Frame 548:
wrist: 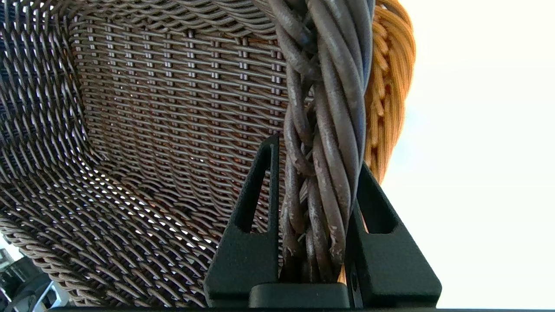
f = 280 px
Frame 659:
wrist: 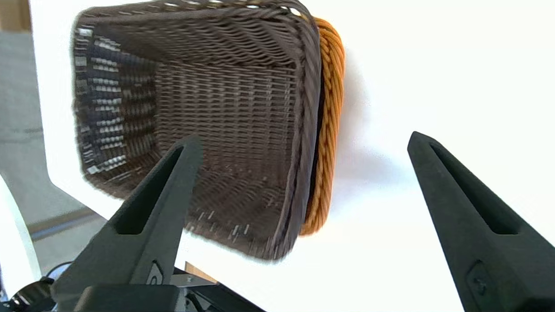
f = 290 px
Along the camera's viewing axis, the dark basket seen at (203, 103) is 39.0cm out.
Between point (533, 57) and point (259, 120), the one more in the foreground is point (533, 57).
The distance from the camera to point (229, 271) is 46.5cm.
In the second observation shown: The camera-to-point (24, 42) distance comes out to 186.6cm.
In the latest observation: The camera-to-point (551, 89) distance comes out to 23.6cm.
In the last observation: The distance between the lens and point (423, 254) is 30.9cm.
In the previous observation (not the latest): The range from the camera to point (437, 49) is 19.9cm.
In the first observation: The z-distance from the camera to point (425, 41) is 20.0cm.
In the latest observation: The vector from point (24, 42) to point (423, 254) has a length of 250.4cm.
